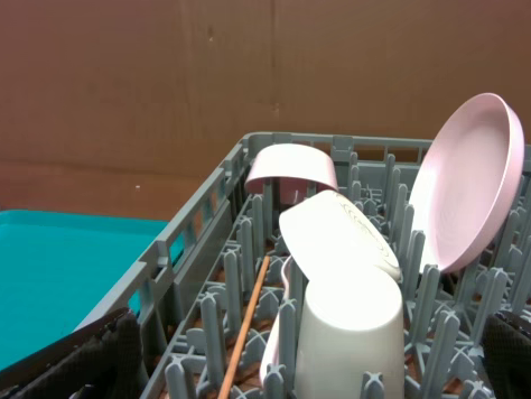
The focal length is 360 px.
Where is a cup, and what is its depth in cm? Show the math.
Location: (351, 342)
Endpoints: (299, 332), (402, 332)
Apparent size = 402 - 299 = 103 px
Real size ≈ 6.0 cm
Distance = focal length × real size / apparent size = 360 × 6.0 / 103 = 21.0 cm
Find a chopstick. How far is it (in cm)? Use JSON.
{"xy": [233, 361], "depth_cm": 27.4}
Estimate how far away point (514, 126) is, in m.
0.285
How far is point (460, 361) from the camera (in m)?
0.280
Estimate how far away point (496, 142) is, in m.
0.332
